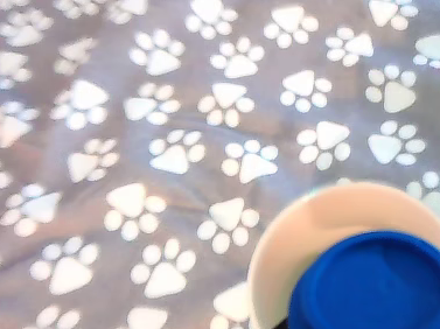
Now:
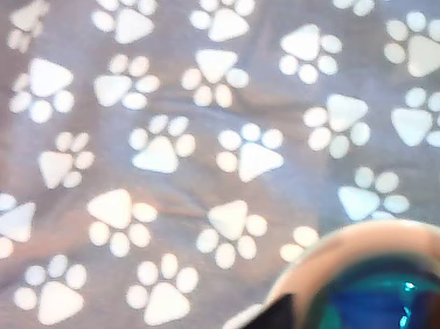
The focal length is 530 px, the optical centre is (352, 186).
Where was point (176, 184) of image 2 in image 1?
[185, 183]
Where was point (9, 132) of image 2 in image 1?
[47, 135]
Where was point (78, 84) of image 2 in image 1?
[111, 103]
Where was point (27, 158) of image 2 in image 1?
[59, 156]
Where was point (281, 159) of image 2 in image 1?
[276, 167]
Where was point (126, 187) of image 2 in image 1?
[142, 182]
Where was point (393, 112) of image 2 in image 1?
[370, 137]
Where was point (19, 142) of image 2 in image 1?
[54, 144]
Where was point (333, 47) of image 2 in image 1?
[324, 87]
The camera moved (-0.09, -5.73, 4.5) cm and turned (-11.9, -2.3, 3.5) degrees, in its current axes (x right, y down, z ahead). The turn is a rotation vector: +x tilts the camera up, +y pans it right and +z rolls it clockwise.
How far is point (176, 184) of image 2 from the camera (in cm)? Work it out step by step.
Same point in image 1: (185, 183)
Lens distortion: small
Without the rotation = (185, 183) rotated by (11.9, 2.3, -3.5) degrees = (202, 82)
Shift in y = 82 - 184 = -102 px
Pixels from centre = 82 - 186 = -104 px
Depth = (focal length * move down - pixels from centre * move ahead) / shift = (530 * (-5.73) - (-104) * 4.5) / (-102) = (-3036.9 - (-468)) / (-102) = -2568.9 / (-102) = 25.2 cm
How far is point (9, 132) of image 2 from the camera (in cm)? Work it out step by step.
Same point in image 1: (47, 135)
Lens distortion: small
Without the rotation = (47, 135) rotated by (11.9, 2.3, -3.5) degrees = (58, 41)
Shift in y = 41 - 132 = -91 px
Pixels from centre = 41 - 186 = -145 px
Depth = (focal length * move down - pixels from centre * move ahead) / shift = (530 * (-5.73) - (-145) * 4.5) / (-91) = (-3036.9 - (-652.5)) / (-91) = -2384.4 / (-91) = 26.2 cm
